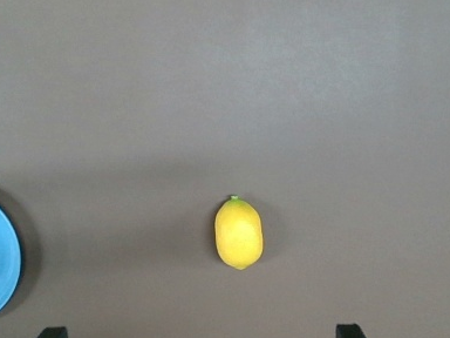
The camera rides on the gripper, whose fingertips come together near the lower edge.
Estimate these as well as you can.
Prompt: Whether the lemon @ column 237, row 220 is to the gripper's right.
Response: yes

Prompt: how much further does the gripper need to advance to be level with the lemon @ column 237, row 220
Report lengths in cm. Reply in plain English.
Response: I'd say 39 centimeters.

